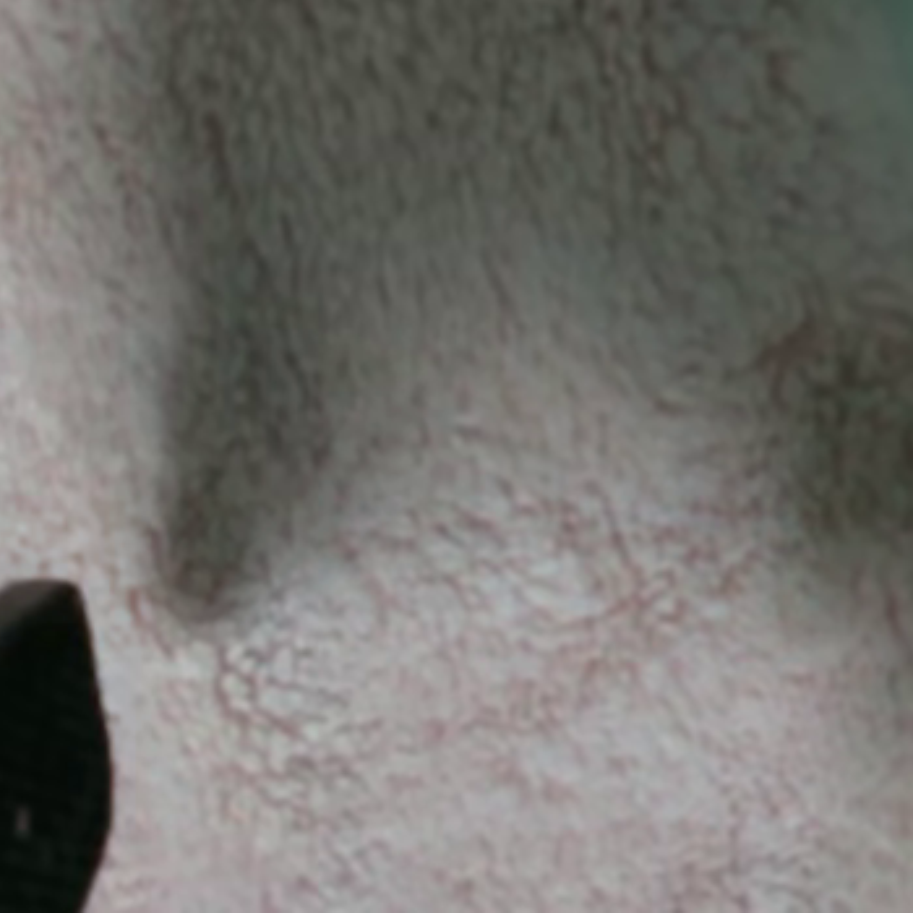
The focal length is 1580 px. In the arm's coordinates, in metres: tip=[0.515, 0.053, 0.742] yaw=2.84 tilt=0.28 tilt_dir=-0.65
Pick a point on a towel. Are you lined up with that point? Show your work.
Towel: pixel (382, 246)
Spot straight below the gripper: (709, 683)
Gap right in the image ≈ -0.026 m
Gap up in the image ≈ 0.034 m
Image right, in the arm's axes = (cos(yaw), sin(yaw)) = (cos(2.84), sin(2.84)) = (-0.955, 0.297)
Image up, in the arm's axes = (-sin(yaw), cos(yaw)) = (-0.297, -0.955)
Move = gap right × image right + gap up × image up = -0.026 × (-0.955, 0.297) + 0.034 × (-0.297, -0.955) = (0.015, -0.040) m
New position = tip + move = (0.515, 0.053) + (0.015, -0.040) = (0.530, 0.013) m
Length of the move = √(0.015² + (-0.040)²) = 0.043 m
Lined up (within 0.02 m)? 0.043 ≥ 0.02, so no
